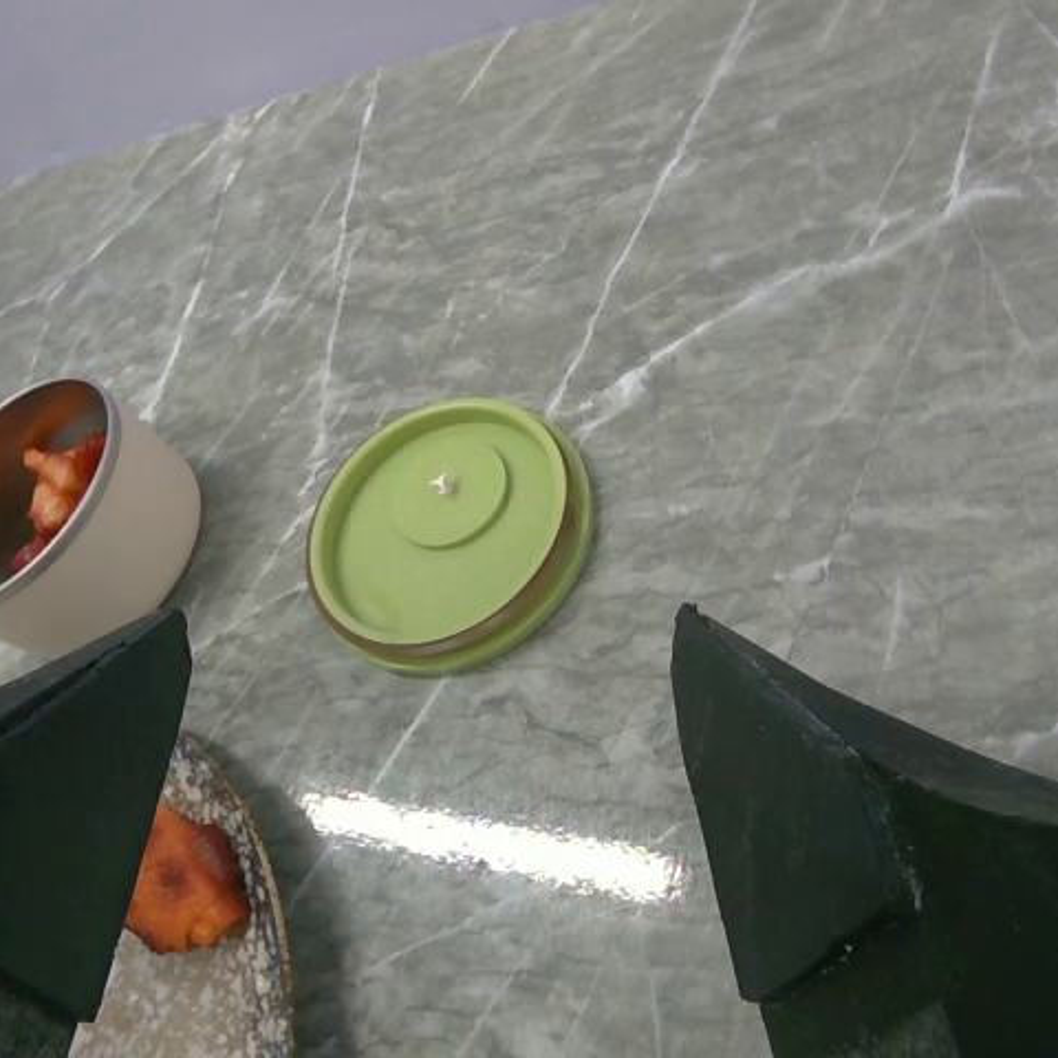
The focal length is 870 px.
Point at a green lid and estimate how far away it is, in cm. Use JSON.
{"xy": [450, 530], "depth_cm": 31.9}
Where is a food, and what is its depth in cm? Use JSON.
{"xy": [190, 898], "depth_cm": 27.1}
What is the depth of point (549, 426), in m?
0.323
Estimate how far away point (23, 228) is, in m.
0.657
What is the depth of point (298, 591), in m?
0.353
